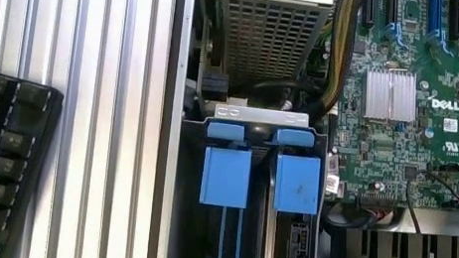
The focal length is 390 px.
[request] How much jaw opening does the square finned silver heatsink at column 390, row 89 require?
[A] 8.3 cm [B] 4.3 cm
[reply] [B] 4.3 cm
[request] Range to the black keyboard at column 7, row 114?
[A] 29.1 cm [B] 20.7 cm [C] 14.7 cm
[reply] [A] 29.1 cm
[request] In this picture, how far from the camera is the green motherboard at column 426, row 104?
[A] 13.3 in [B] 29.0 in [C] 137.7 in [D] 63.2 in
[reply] [A] 13.3 in
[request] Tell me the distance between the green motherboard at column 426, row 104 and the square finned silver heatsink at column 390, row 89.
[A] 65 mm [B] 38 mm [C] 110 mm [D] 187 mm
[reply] [B] 38 mm
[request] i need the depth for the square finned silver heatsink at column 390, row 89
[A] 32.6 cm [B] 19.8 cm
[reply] [A] 32.6 cm
